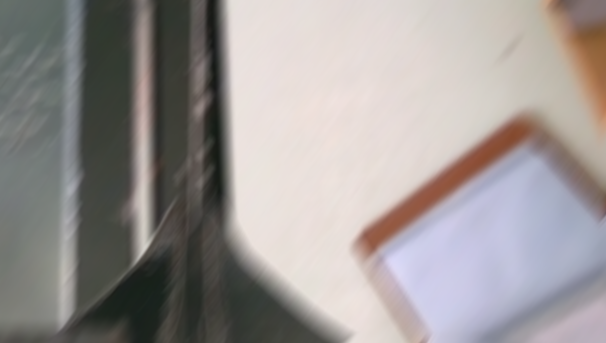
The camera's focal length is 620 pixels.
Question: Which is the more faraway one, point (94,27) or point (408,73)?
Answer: Point (94,27)

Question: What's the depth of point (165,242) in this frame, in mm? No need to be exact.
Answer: 112 mm

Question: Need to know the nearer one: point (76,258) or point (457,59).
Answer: Point (457,59)

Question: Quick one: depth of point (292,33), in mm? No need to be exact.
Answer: 379 mm

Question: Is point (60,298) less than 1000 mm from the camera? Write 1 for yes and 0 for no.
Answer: 1

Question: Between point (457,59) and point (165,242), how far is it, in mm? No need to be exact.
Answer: 252 mm

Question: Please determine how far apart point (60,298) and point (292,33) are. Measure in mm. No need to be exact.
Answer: 247 mm

